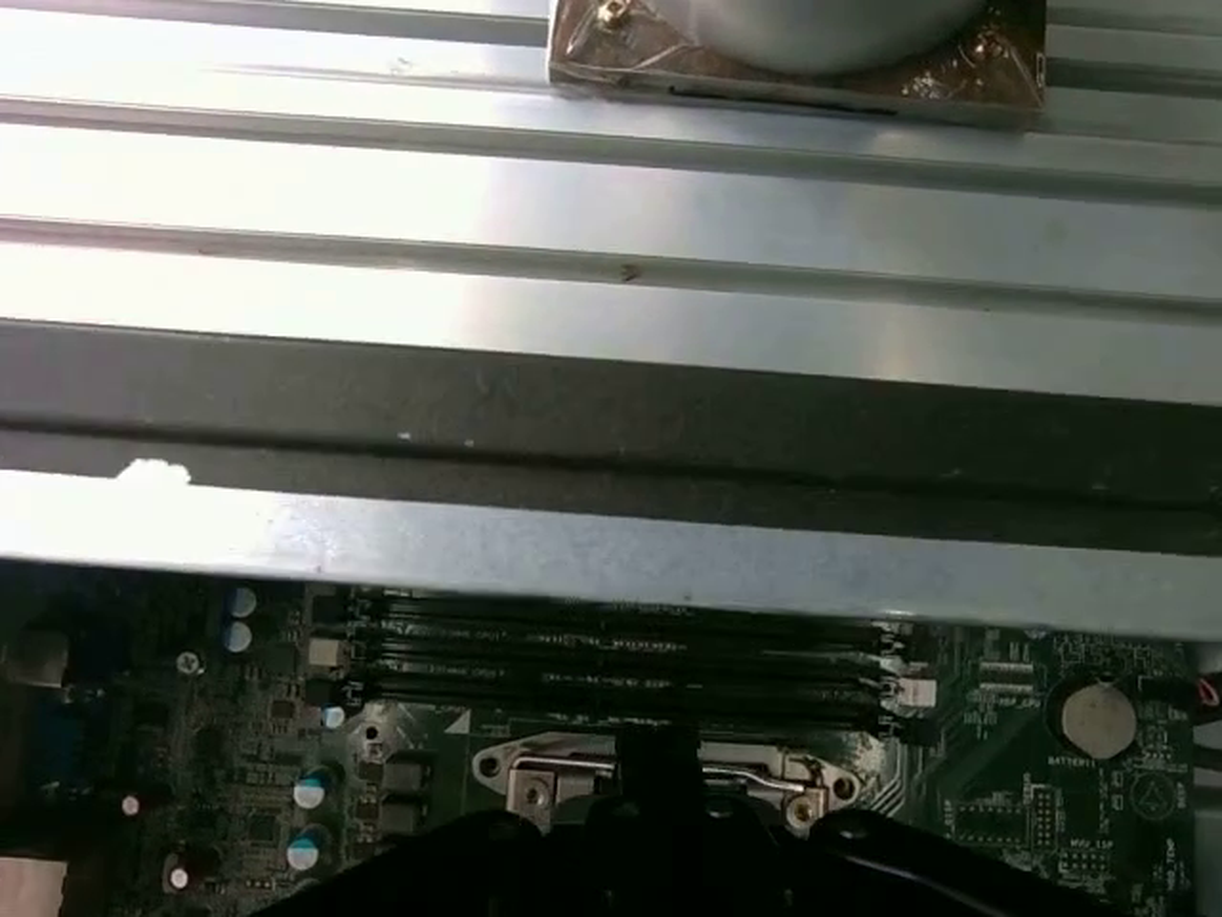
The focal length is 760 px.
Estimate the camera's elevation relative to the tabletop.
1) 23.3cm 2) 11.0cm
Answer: 1) 23.3cm
